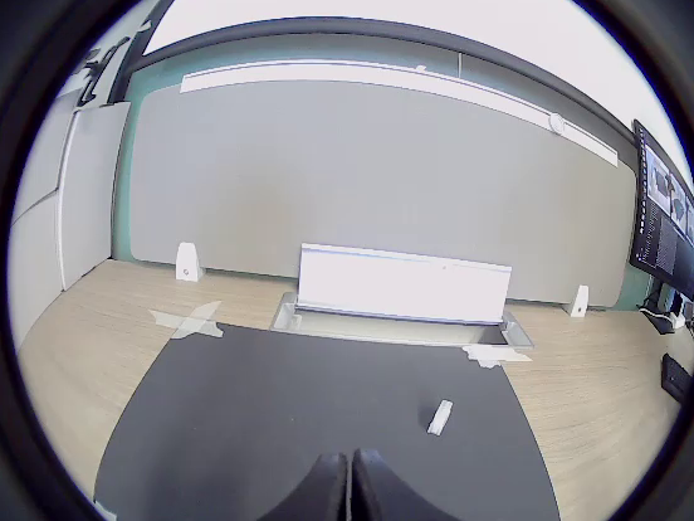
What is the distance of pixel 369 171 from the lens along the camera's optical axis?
464mm

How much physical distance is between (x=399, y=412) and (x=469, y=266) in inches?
10.64

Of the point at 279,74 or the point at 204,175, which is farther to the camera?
the point at 204,175

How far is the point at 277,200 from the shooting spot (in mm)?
481

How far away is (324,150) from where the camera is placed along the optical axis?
0.46 meters

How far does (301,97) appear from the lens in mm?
430

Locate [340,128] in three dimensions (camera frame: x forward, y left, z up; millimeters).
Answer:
(445, 11, 175)

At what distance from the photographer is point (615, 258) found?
0.48m

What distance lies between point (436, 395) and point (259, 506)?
21.5cm

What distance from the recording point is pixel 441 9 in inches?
12.98

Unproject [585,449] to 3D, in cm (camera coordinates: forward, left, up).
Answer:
(20.9, -24.1, -19.1)

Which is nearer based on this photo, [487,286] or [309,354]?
[309,354]

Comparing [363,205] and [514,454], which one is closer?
[514,454]

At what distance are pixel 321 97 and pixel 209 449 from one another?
0.43 metres

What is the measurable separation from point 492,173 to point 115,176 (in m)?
0.68

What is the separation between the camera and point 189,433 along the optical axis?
0.23 meters

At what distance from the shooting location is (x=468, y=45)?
38.4cm
